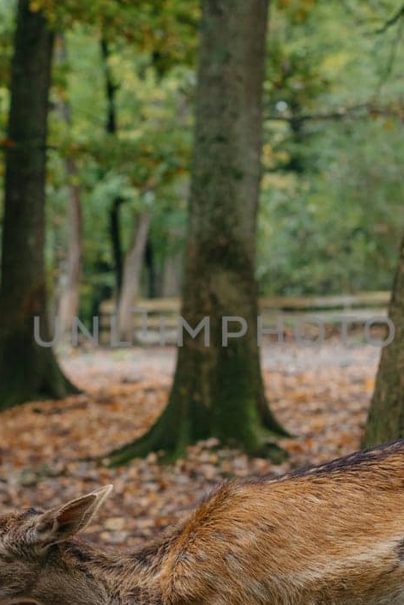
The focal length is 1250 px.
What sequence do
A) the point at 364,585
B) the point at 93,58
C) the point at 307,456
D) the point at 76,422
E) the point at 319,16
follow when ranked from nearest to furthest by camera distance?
the point at 364,585, the point at 307,456, the point at 76,422, the point at 319,16, the point at 93,58

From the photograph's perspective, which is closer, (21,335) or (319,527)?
(319,527)

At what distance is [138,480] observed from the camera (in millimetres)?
11095

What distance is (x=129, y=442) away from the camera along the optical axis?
12946mm

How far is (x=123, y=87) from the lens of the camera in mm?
33075

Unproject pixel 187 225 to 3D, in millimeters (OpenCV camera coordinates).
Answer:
(-136, -725, 11795)

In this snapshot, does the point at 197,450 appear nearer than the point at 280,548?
No

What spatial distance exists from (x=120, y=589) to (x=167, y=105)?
3029 cm

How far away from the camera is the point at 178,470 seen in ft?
36.5

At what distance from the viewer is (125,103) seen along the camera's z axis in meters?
34.5

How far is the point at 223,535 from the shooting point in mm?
4507

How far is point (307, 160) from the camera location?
131ft

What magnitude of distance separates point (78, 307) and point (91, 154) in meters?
22.2

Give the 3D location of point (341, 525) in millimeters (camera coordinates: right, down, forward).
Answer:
(495, 790, 4402)

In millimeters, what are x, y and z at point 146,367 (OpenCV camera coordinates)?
(-1050, 1233, 23586)

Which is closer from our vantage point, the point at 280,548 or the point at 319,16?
the point at 280,548

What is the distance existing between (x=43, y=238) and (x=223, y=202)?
6.80 metres

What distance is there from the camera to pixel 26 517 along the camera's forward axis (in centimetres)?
487

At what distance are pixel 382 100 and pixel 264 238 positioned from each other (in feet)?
54.9

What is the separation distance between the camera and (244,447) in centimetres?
1138

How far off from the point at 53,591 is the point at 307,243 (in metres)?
35.1

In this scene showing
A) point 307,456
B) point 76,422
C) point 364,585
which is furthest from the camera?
point 76,422

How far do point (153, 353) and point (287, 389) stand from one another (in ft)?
46.8
